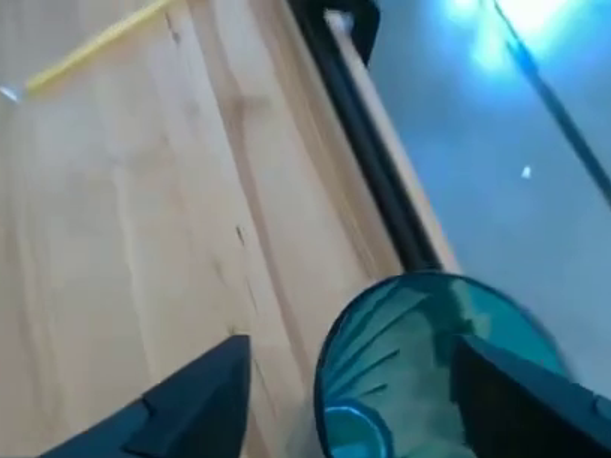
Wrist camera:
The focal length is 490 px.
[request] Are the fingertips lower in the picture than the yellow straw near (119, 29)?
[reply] yes
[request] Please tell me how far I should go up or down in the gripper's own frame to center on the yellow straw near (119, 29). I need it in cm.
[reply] up by 10.3
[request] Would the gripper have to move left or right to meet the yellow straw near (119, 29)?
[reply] left
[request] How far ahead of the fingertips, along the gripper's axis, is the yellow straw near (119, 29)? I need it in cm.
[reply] 35.3
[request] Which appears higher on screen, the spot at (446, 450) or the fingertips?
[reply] the fingertips
